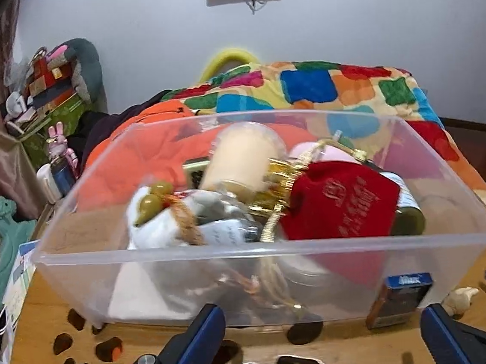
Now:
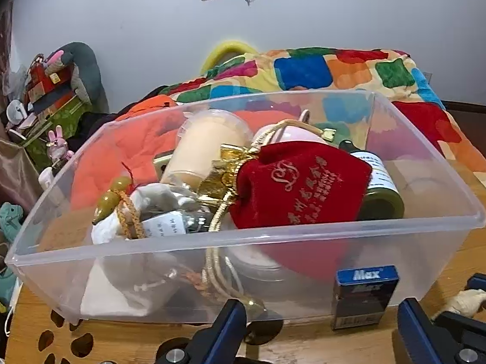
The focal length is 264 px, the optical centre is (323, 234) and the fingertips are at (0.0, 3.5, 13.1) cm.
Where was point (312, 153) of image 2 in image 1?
[354, 173]
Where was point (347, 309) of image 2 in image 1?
[387, 310]
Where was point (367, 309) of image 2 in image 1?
[401, 310]
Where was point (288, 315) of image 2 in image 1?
[328, 316]
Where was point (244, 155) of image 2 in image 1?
[292, 170]
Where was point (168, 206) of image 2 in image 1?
[215, 213]
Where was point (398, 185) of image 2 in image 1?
[418, 204]
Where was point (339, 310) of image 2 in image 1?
[380, 311]
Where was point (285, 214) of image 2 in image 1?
[336, 227]
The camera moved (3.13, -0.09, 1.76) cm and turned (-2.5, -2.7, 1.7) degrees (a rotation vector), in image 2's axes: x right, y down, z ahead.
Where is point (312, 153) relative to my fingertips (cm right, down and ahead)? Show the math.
Same point in image 1: (354, 173)
Lens distortion: small
Corrected for the turn = (354, 173) rotated by (2.5, 2.7, -1.7) degrees = (365, 159)
Parallax in x = 365 - 312 = 53 px
Pixels from centre = 365 - 323 = 42 px
Depth = (focal length * move right - pixels from centre * move ahead) / parallax = (264 * 3.13 - 42 * 1.76) / 53 = (826.32 - 73.92) / 53 = 752.4 / 53 = 14.2 cm
Right of the camera = (x - centre x) * depth / focal length = (312 - 323) * 14.2 / 264 = -0.6 cm
Down from the camera = (y - centre y) * depth / focal length = (153 - 234) * 14.2 / 264 = -4.4 cm
From the fingertips = (right, down, depth) - fingertips = (-0.6, -4.4, 14.2) - (0.0, 3.5, 13.1) = (-0.6, -7.9, 1.1) cm
Is that point where the fingertips would close? no
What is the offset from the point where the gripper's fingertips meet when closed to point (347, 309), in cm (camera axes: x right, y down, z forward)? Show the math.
Same point in image 1: (387, 310)
Lens distortion: small
Corrected for the turn = (387, 310) rotated by (2.5, 2.7, -1.7) degrees = (402, 296)
Parallax in x = 402 - 347 = 55 px
Pixels from centre = 402 - 323 = 79 px
Depth = (focal length * move right - pixels from centre * move ahead) / parallax = (264 * 3.13 - 79 * 1.76) / 55 = (826.32 - 139.04) / 55 = 687.28 / 55 = 12.5 cm
Right of the camera: about 1.2 cm
Down from the camera: about 3.7 cm
From the fingertips = (right, down, depth) - fingertips = (1.2, 3.7, 12.5) - (0.0, 3.5, 13.1) = (1.2, 0.2, -0.6) cm
Is that point where the fingertips would close? yes
